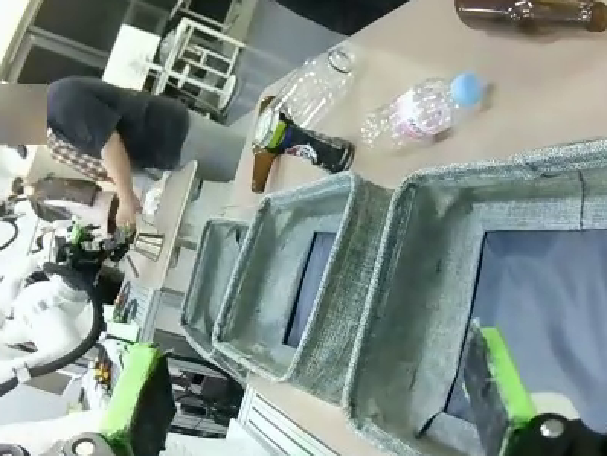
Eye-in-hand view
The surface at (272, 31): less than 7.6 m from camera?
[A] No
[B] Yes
[B] Yes
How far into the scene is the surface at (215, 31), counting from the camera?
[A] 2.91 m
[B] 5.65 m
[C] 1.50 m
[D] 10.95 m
[B] 5.65 m
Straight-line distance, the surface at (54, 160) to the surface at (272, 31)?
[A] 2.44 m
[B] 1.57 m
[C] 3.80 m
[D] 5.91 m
[A] 2.44 m
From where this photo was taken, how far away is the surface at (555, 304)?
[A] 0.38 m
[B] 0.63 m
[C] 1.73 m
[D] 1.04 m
[A] 0.38 m
